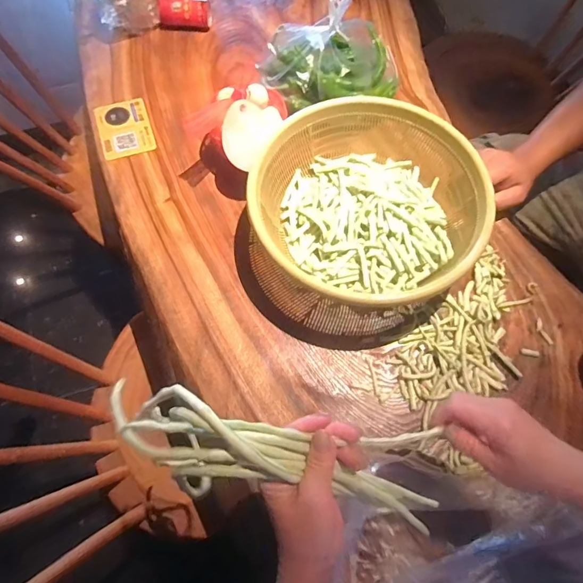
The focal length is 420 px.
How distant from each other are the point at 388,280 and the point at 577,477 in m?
0.31

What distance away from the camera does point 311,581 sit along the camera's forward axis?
306mm

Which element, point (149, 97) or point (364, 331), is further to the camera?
point (149, 97)

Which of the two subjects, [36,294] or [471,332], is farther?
[36,294]

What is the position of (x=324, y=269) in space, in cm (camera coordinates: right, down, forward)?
(4.7, -3.1, 60.6)

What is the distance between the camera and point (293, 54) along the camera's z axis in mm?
690

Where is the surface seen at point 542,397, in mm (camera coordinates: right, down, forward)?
(342, 144, 568)

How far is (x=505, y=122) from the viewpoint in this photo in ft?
3.65

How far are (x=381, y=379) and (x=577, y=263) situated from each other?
1.577 ft

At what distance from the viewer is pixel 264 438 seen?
1.051ft

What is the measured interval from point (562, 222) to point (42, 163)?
1.10 metres

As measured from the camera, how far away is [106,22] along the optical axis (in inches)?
32.05

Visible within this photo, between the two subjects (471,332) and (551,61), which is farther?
(551,61)

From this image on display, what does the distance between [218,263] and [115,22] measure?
56.3 cm

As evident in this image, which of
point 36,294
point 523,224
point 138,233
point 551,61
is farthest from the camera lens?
point 36,294

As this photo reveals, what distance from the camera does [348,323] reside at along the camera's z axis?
611 mm

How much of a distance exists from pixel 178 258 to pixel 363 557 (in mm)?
475

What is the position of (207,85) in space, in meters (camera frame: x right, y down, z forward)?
(-0.159, -0.388, 0.789)

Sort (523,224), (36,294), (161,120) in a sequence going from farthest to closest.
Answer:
(36,294)
(523,224)
(161,120)

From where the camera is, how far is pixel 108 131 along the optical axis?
29.02 inches

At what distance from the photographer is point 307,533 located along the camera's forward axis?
0.30 meters

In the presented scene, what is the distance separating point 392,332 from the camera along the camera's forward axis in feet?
1.98

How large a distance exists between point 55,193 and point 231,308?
1.893 ft
